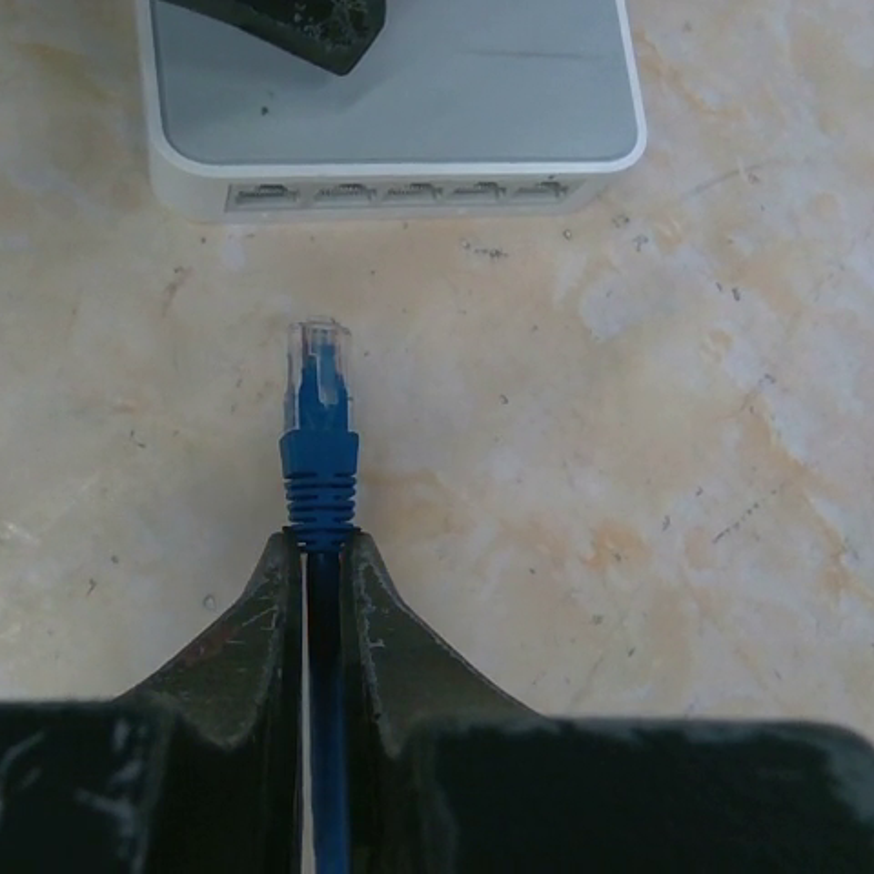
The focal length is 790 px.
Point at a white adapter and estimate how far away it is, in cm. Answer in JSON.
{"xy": [481, 119], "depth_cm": 15.7}
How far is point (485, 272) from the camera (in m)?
0.18
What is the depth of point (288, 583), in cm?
11.4
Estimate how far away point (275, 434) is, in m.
0.16
